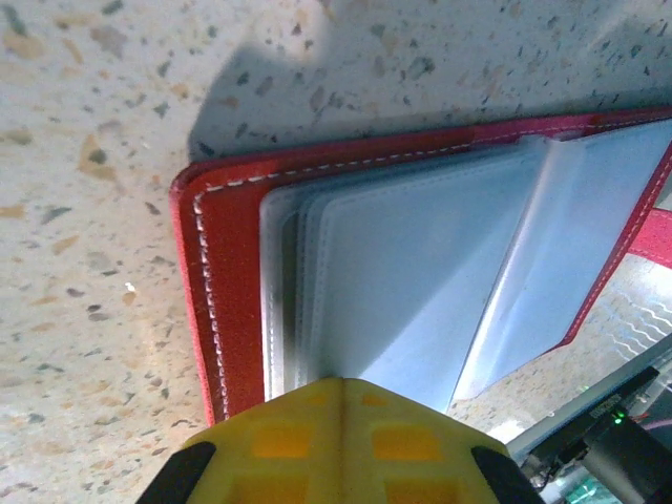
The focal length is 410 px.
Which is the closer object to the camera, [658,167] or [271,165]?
[271,165]

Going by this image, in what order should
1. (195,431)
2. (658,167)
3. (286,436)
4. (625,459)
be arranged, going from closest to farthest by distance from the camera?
(286,436) → (195,431) → (658,167) → (625,459)

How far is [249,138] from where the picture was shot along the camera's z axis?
0.203 ft

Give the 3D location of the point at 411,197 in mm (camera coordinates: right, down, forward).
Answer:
(13, -10, 73)

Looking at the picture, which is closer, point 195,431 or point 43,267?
point 43,267

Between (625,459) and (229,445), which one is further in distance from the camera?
(625,459)

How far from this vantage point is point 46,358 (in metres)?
0.064

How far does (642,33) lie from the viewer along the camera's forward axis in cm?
10.0

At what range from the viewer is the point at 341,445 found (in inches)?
2.51

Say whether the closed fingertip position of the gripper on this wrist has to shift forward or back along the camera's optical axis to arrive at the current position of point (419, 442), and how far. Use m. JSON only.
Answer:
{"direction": "back", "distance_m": 0.024}

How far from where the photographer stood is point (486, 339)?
0.124m

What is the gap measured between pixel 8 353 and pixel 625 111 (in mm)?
147

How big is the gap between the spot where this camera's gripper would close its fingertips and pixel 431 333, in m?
0.028

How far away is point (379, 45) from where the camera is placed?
65 mm

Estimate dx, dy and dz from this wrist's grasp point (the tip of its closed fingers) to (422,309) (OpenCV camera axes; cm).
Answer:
(1.9, -2.1, 0.1)

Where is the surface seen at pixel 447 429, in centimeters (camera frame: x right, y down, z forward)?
(1.9, 3.0, 6.8)

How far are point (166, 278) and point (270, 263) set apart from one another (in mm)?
17

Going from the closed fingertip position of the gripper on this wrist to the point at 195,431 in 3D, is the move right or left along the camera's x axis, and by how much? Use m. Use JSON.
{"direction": "left", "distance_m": 0.033}

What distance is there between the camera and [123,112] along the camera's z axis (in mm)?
51

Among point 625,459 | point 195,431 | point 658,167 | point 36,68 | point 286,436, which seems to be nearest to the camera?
point 36,68

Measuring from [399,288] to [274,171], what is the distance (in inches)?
1.48

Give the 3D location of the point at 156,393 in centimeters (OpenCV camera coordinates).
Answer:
(-3.5, 2.8, 8.0)

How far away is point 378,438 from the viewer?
70 mm

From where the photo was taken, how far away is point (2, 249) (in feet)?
0.172

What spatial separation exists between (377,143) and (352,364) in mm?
48

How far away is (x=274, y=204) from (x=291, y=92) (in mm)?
17
